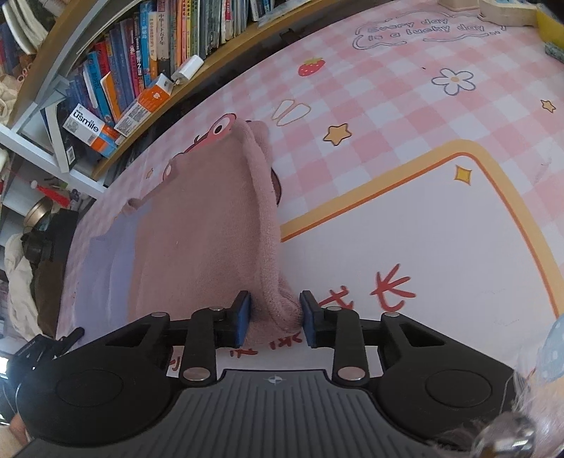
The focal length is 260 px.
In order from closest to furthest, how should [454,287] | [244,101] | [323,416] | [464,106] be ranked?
1. [323,416]
2. [454,287]
3. [464,106]
4. [244,101]

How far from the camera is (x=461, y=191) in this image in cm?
13.8

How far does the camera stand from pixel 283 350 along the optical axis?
0.166 metres

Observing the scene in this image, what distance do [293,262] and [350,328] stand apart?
11.0cm

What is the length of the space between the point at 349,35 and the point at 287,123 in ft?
0.597

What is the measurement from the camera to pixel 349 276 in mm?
162

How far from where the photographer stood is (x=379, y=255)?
15.6cm

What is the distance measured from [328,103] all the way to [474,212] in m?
0.175

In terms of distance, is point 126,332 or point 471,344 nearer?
point 126,332

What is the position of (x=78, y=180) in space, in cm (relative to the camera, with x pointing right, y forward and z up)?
(-47.8, 51.1, 13.6)

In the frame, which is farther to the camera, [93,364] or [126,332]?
[126,332]

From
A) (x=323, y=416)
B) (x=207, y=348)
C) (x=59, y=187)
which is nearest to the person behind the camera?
(x=323, y=416)

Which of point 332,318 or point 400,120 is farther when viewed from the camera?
point 400,120

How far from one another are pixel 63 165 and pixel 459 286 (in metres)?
0.696

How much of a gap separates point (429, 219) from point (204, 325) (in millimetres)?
142

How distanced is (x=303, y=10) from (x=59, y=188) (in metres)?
0.756

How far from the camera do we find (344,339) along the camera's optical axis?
0.241 ft

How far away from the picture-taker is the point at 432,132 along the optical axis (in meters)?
0.163

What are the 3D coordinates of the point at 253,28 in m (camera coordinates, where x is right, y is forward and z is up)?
(-0.034, 0.366, 0.373)

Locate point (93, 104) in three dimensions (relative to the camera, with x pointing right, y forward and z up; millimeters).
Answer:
(-401, 436, 293)

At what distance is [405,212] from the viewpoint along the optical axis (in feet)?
0.512

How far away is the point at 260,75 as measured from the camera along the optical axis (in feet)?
1.115

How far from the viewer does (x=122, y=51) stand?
0.358m
